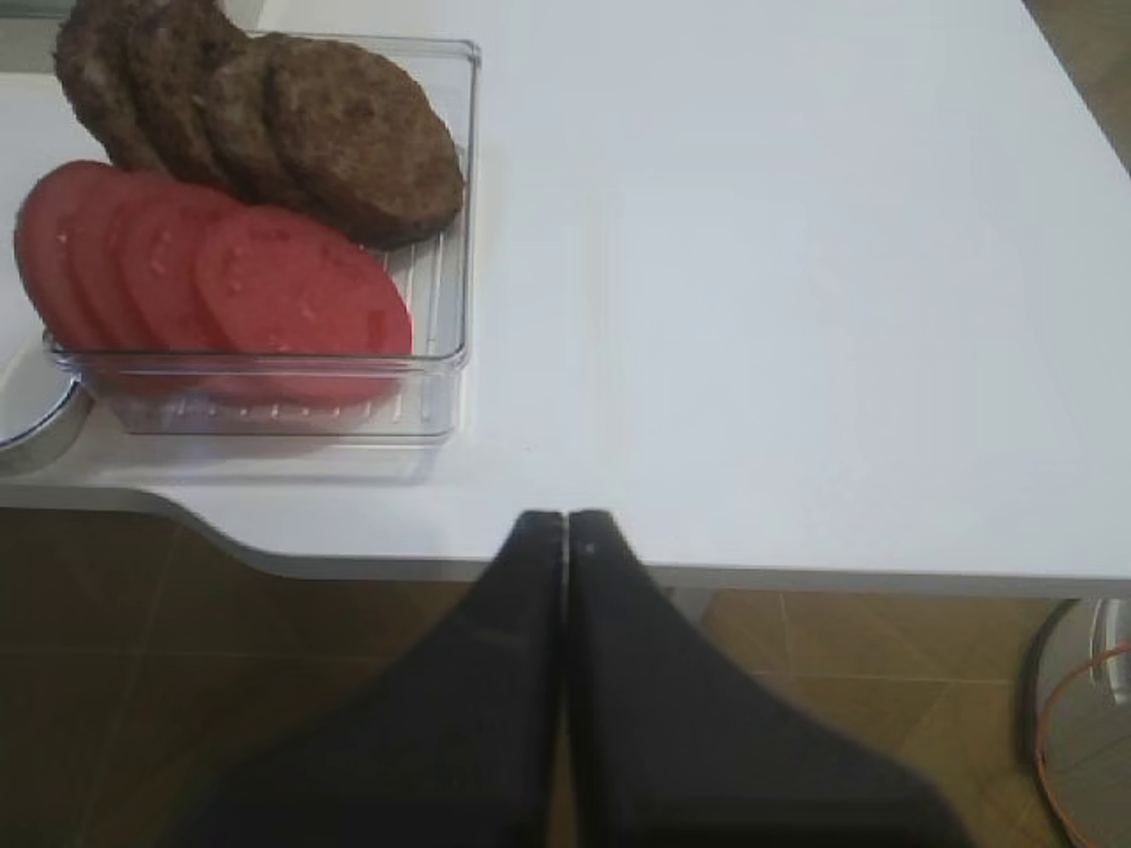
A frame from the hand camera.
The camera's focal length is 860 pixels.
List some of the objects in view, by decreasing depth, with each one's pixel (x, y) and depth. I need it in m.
brown burger patty: [352, 128], 0.355 m
brown burger patty: [234, 108], 0.328 m
brown burger patty: [174, 50], 0.326 m
white round lid: [34, 391], 0.318 m
red tomato slice: [273, 280], 0.314 m
brown burger patty: [92, 71], 0.302 m
red tomato slice: [161, 239], 0.295 m
clear plastic container: [172, 393], 0.290 m
red tomato slice: [98, 232], 0.282 m
red tomato slice: [43, 242], 0.272 m

